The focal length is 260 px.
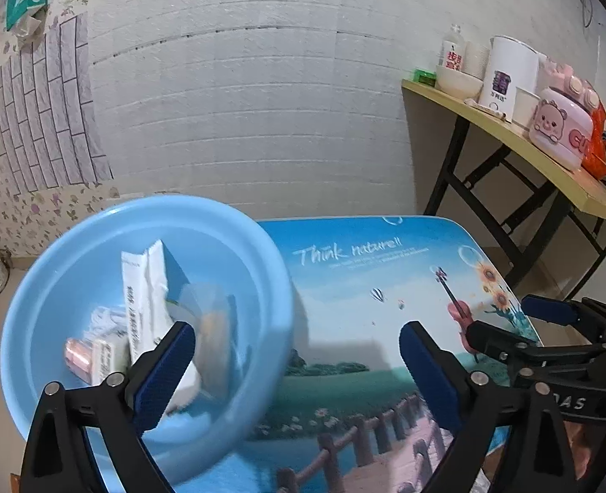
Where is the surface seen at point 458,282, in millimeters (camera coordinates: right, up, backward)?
(212, -48, -304)

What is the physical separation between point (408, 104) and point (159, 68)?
705 millimetres

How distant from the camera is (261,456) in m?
0.15

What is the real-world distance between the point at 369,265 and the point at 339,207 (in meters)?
0.58

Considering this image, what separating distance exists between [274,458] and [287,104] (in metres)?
0.72

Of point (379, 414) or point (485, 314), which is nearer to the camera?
point (379, 414)

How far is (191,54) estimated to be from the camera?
1.573 feet

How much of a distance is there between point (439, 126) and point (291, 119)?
1.557 ft

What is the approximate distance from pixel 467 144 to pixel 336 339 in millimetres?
707

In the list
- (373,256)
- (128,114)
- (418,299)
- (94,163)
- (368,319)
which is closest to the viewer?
(368,319)

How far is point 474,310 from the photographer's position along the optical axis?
26.9 centimetres

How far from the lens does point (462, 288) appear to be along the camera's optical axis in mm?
297

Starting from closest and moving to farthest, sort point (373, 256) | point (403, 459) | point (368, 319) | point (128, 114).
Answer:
point (403, 459)
point (368, 319)
point (373, 256)
point (128, 114)

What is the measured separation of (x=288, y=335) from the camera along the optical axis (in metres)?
0.13

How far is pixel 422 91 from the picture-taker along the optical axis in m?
0.51

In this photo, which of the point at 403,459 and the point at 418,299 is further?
the point at 418,299

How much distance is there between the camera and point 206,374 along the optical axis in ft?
0.59

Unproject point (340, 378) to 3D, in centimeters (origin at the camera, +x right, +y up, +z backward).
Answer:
(3.4, -11.6, -20.7)

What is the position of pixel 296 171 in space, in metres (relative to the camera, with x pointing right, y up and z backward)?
(-0.019, 0.229, -0.768)

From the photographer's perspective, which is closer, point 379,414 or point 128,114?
point 379,414

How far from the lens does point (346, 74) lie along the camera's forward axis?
1.877ft

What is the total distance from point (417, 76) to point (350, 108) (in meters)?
0.22

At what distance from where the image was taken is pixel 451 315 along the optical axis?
0.864 ft
